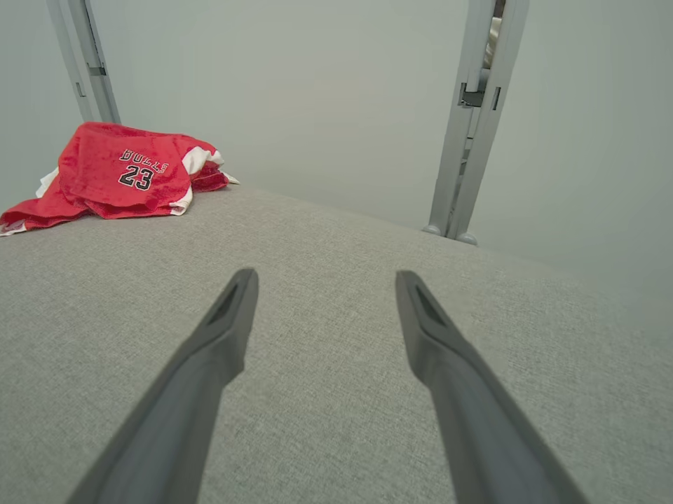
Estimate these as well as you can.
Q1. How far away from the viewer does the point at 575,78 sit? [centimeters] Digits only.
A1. 50.8

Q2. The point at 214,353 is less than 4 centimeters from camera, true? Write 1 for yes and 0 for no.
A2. 0

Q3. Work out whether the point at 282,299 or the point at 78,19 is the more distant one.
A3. point at 78,19

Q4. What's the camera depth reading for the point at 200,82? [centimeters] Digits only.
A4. 80.3

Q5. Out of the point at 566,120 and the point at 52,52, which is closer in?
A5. point at 566,120

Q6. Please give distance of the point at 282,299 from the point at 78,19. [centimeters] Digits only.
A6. 103.0

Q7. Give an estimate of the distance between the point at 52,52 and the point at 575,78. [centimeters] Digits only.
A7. 110.3

